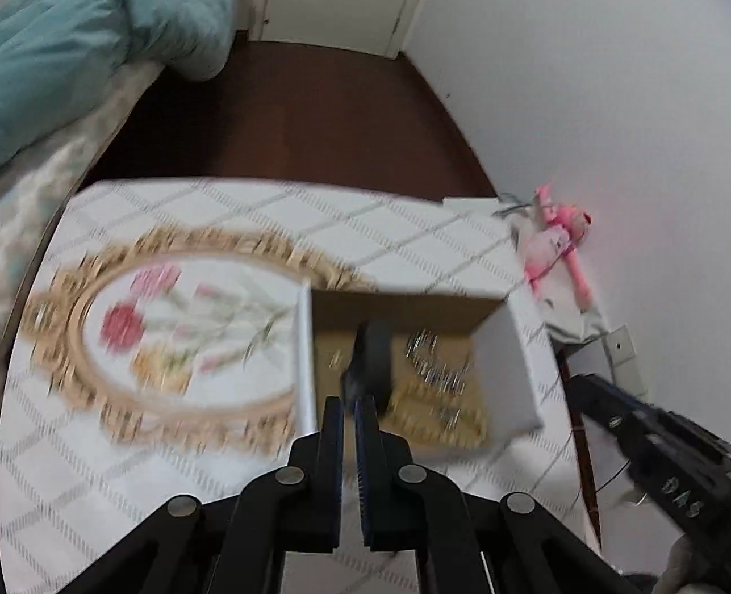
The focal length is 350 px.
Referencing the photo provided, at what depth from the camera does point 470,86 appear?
1.215 metres

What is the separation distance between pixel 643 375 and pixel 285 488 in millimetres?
852

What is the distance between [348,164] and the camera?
3.654 ft

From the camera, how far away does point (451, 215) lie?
1.395 feet

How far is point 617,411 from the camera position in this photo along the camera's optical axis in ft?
0.430

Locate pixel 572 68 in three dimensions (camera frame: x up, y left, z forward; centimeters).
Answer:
(65.6, -59.7, 70.3)

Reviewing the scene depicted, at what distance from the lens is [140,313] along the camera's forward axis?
0.252 m

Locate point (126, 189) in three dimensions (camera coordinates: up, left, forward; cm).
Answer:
(12.4, 26.2, 30.9)

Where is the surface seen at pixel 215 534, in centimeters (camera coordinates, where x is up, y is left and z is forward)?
(-4.8, 3.0, 5.4)

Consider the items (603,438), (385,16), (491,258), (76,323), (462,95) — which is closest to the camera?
(76,323)

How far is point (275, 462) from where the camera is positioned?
0.227 meters

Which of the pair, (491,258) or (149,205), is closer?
(149,205)

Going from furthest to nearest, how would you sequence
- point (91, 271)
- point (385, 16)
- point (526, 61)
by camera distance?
point (385, 16), point (526, 61), point (91, 271)

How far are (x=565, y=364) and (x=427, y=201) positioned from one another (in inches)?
26.71

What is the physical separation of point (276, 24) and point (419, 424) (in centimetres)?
216.4

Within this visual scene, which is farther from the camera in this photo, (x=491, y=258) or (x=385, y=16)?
(x=385, y=16)

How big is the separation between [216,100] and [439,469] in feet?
4.718

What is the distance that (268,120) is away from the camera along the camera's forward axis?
114.0cm

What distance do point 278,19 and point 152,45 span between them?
152.5cm

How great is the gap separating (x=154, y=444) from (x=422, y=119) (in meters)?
1.602

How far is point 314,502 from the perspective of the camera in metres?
0.068

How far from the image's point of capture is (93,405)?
0.201m

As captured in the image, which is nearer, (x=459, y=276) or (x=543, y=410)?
(x=543, y=410)
